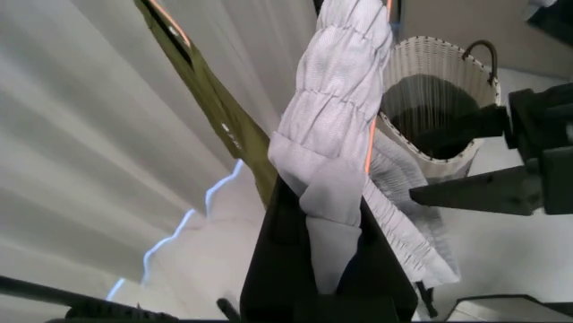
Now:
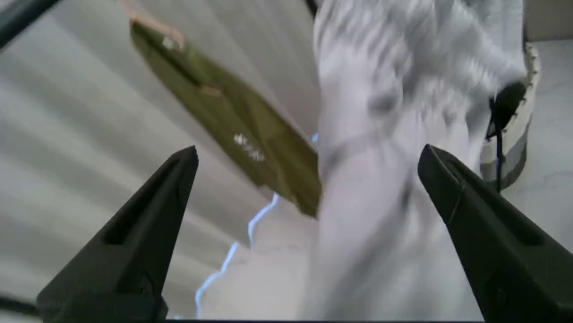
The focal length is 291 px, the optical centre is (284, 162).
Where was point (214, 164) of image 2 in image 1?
[180, 130]
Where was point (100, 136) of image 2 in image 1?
[57, 85]
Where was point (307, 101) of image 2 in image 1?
[283, 80]
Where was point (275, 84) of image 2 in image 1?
[255, 58]
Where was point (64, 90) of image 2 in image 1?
[16, 24]
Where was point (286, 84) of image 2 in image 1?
[265, 59]
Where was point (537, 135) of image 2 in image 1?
[480, 152]
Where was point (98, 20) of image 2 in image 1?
out of view
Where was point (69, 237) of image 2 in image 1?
[10, 189]
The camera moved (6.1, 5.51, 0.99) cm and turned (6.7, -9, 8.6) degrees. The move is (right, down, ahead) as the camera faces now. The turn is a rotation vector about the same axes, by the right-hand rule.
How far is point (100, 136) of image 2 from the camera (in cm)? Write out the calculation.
Same point in image 1: (57, 85)
Lens distortion: small
With the camera's turn undone = (57, 85) rotated by (-6.7, 9, -8.6) degrees = (120, 154)
Disparity in x = 120 - 100 = 20 px
Pixels from centre = 120 - 284 = -164 px
Depth = (focal length × move right - pixels from centre × move ahead) / disparity = (291 × 6.1 - (-164) × 0.99) / 20 = (1775.1 - (-162.36)) / 20 = 1937.46 / 20 = 96.9 cm
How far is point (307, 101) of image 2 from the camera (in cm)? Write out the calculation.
Same point in image 1: (283, 80)
Lens distortion: small
With the camera's turn undone = (283, 80) rotated by (-6.7, 9, -8.6) degrees = (319, 113)
Disparity in x = 319 - 307 = 12 px
Pixels from centre = 319 - 284 = 35 px
Depth = (focal length × move right - pixels from centre × move ahead) / disparity = (291 × 6.1 - 35 × 0.99) / 12 = (1775.1 - 34.65) / 12 = 1740.45 / 12 = 145.0 cm
